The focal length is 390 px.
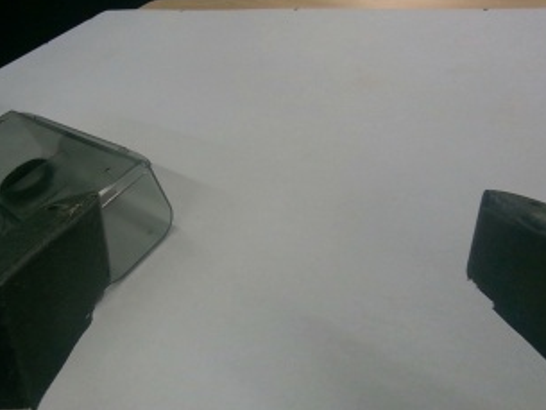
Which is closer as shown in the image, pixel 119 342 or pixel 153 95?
pixel 119 342

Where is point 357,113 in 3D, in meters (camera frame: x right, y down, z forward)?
(0.060, -0.065, 0.281)

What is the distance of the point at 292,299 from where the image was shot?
184mm

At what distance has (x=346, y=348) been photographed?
6.38 inches

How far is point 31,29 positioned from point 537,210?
36.53 inches

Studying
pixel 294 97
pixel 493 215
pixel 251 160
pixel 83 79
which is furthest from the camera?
pixel 83 79

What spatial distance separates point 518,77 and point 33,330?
1.019ft

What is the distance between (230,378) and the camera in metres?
0.163

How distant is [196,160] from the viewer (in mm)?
283

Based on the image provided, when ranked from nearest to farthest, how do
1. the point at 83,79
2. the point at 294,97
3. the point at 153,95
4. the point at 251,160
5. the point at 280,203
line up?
the point at 280,203 < the point at 251,160 < the point at 294,97 < the point at 153,95 < the point at 83,79

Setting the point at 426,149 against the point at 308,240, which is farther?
the point at 426,149

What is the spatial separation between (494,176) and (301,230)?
10.7cm

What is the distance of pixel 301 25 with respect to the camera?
42.4 cm

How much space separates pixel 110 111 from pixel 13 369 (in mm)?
354

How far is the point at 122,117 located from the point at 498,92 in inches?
12.06

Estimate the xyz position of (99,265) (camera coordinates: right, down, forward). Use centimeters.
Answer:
(-3.8, 1.3, 8.5)

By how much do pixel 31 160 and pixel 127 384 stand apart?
0.237 m

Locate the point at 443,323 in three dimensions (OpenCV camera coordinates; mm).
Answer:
(70, 49, 161)

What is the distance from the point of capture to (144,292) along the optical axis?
0.673 ft

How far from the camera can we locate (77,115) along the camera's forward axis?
0.387 metres

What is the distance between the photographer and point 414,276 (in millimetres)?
179

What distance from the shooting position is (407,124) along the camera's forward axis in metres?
0.260

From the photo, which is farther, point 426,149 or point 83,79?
point 83,79
